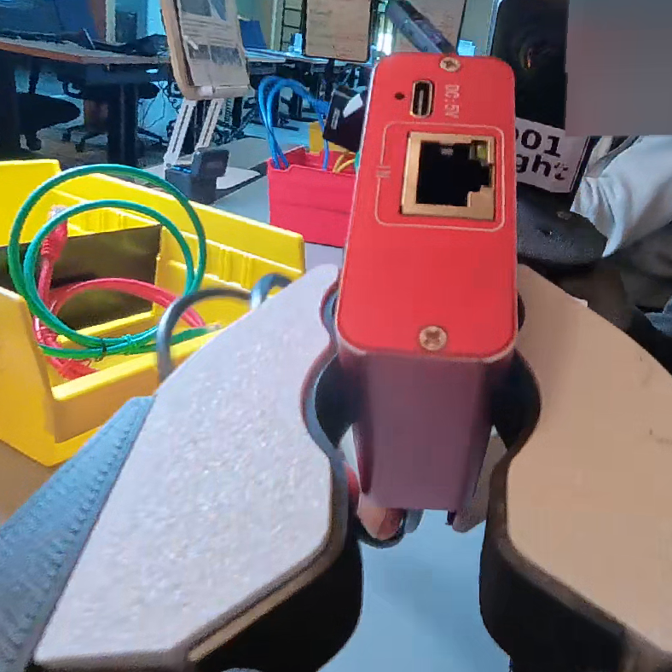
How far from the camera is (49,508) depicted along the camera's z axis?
8.2 cm

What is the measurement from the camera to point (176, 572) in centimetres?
7.3

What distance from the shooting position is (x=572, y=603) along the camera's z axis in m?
0.065

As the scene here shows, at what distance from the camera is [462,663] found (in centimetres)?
28.9

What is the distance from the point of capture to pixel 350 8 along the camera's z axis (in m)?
2.454

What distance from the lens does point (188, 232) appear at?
56.8 centimetres
